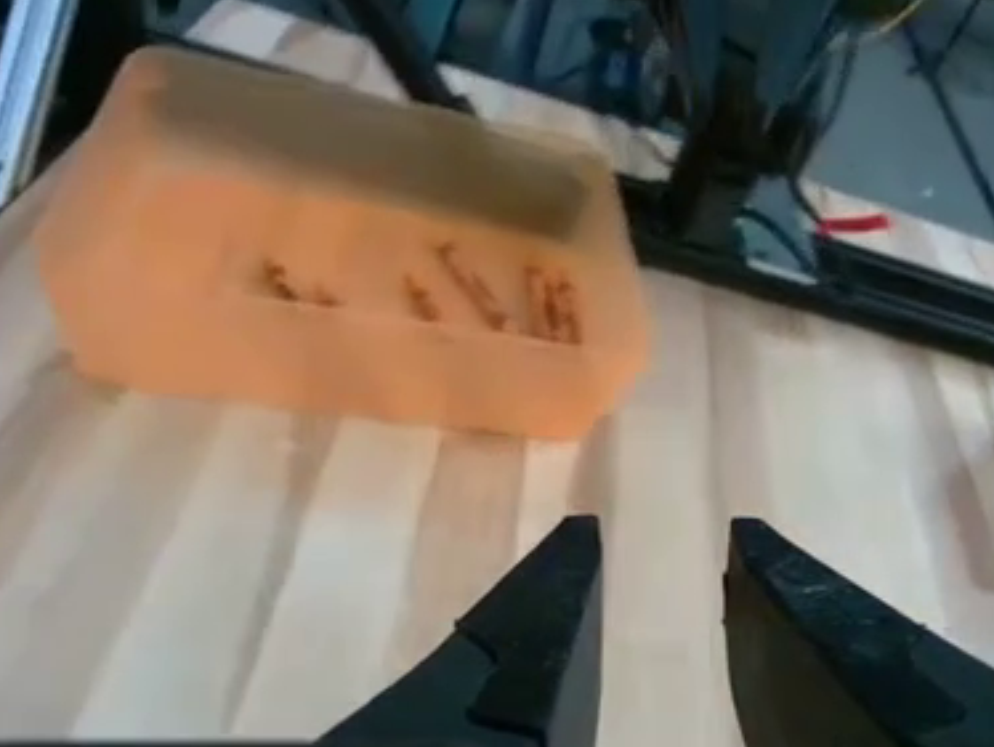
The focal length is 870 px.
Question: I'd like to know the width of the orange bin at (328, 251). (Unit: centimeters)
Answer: 25.1 centimeters

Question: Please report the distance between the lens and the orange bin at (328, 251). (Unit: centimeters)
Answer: 46.8 centimeters

